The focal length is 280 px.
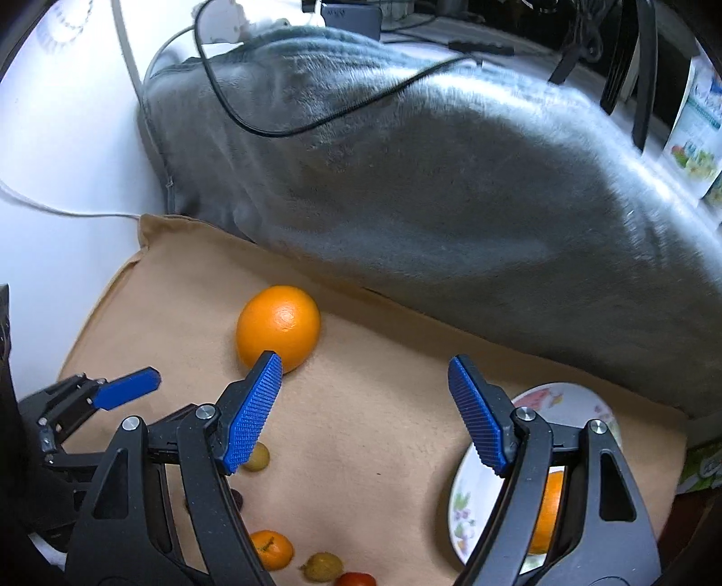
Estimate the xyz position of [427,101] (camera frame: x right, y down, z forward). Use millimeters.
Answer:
(31, -86, 107)

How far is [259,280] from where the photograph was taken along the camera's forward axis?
10.43 inches

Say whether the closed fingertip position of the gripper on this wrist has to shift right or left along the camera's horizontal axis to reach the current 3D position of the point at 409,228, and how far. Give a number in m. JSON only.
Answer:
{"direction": "right", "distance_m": 0.027}

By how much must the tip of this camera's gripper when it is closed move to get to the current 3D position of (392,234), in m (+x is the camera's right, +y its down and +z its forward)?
(0.017, -0.068, 0.038)

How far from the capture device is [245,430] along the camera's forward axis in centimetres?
7.3

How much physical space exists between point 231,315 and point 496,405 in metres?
0.240

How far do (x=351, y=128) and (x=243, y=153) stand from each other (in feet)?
0.316

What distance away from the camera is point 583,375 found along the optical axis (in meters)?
0.188

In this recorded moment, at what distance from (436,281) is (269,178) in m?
0.132

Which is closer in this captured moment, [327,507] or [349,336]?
[327,507]

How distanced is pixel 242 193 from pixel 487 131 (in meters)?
0.208

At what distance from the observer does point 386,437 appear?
192 mm

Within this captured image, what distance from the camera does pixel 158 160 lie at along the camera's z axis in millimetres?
246

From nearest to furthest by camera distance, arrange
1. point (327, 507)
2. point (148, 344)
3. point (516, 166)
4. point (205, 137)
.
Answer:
point (516, 166) → point (327, 507) → point (205, 137) → point (148, 344)

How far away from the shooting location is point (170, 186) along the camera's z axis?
26.7 centimetres

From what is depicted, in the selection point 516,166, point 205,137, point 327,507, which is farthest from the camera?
point 205,137

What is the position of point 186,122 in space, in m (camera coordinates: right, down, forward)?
(-0.164, -0.153, 0.187)

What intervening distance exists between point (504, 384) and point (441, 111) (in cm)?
21.0

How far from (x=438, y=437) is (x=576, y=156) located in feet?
0.682

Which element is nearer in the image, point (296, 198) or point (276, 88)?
point (276, 88)

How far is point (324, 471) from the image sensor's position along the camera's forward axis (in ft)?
0.584

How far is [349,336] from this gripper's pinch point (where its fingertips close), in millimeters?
107

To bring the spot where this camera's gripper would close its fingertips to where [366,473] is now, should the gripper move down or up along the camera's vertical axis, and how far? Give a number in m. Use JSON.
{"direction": "down", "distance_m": 0.106}

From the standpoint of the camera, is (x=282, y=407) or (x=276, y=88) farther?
(x=282, y=407)

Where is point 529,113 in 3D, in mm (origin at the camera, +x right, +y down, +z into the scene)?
(76, -78, 91)

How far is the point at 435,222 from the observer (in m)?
0.148

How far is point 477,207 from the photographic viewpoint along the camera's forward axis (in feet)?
0.425
